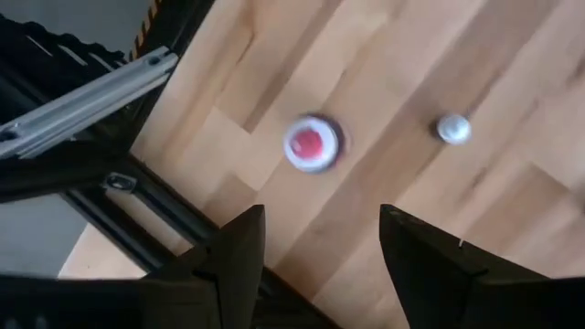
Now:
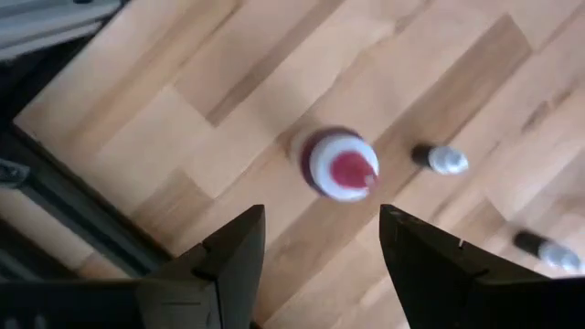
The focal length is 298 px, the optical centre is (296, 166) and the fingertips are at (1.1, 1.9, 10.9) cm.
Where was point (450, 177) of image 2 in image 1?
[482, 147]
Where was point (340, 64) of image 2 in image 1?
[344, 60]
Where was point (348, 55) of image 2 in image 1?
[350, 50]
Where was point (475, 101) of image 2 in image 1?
[496, 65]
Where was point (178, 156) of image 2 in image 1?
[227, 161]
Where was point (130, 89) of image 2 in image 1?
[190, 116]
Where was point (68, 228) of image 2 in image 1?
[164, 220]
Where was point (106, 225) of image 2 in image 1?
[186, 216]
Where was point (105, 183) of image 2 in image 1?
[183, 186]
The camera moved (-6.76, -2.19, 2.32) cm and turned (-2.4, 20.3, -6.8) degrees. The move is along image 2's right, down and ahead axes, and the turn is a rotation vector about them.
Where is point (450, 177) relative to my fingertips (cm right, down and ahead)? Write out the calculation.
Same point in image 1: (482, 147)
Lens distortion: small
Without the rotation = (482, 147) rotated by (2.4, -20.3, 6.8) degrees = (359, 151)
Disparity in x = 359 - 450 = -91 px
Pixels from centre = 359 - 296 = 63 px
Depth = (focal length * move right - pixels from centre * move ahead) / disparity = (298 * (-6.76) - 63 * 2.32) / (-91) = (-2014.48 - 146.16) / (-91) = -2160.64 / (-91) = 23.7 cm
Right of the camera = (x - centre x) * depth / focal length = (450 - 296) * 23.7 / 298 = 12.2 cm
Down from the camera = (y - centre y) * depth / focal length = (177 - 166) * 23.7 / 298 = 0.9 cm
From the fingertips = (right, down, depth) - fingertips = (12.2, 0.9, 23.7) - (1.1, 1.9, 10.9) = (11.1, -1.0, 12.8) cm
Between the fingers? no
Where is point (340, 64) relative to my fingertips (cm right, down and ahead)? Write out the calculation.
Same point in image 1: (344, 60)
Lens distortion: small
Without the rotation = (344, 60) rotated by (2.4, -20.3, 6.8) degrees = (251, 46)
Disparity in x = 251 - 340 = -89 px
Pixels from centre = 251 - 296 = -45 px
Depth = (focal length * move right - pixels from centre * move ahead) / disparity = (298 * (-6.76) - (-45) * 2.32) / (-89) = (-2014.48 - (-104.4)) / (-89) = -1910.08 / (-89) = 21.5 cm
Right of the camera = (x - centre x) * depth / focal length = (340 - 296) * 21.5 / 298 = 3.2 cm
Down from the camera = (y - centre y) * depth / focal length = (64 - 166) * 21.5 / 298 = -7.4 cm
From the fingertips = (right, down, depth) - fingertips = (3.2, -7.4, 21.5) - (1.1, 1.9, 10.9) = (2.1, -9.3, 10.6) cm
Between the fingers? no
